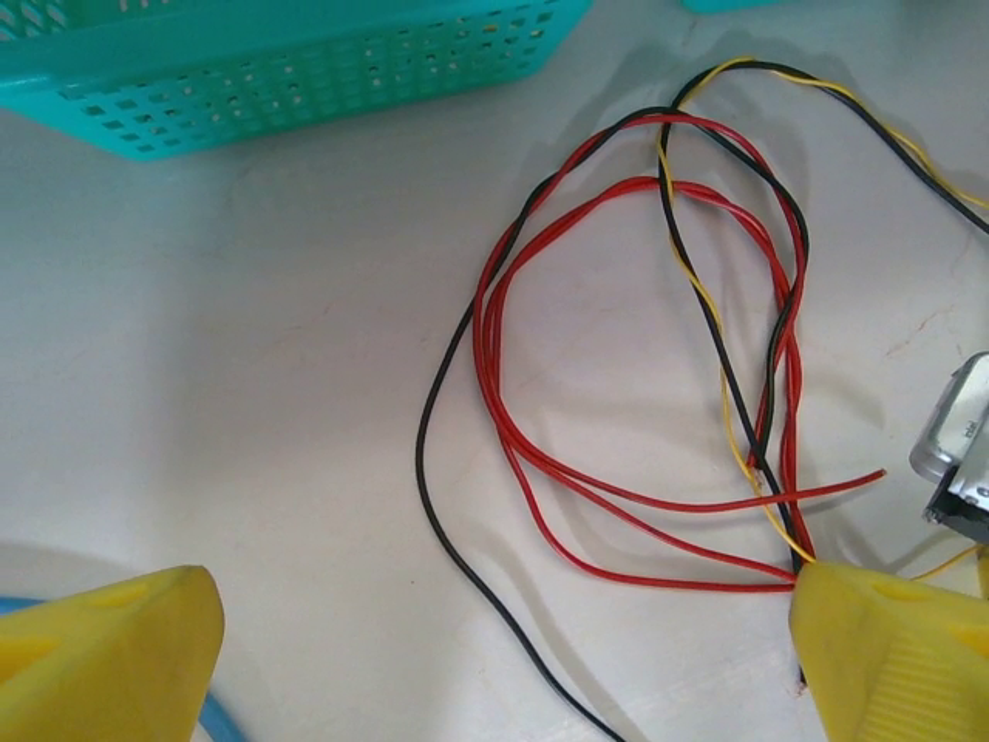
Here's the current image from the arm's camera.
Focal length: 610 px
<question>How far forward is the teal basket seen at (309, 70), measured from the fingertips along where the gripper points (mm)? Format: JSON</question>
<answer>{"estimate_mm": 162}</answer>
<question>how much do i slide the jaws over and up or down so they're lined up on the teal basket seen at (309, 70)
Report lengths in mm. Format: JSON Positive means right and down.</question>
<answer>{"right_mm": -67, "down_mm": -75}</answer>
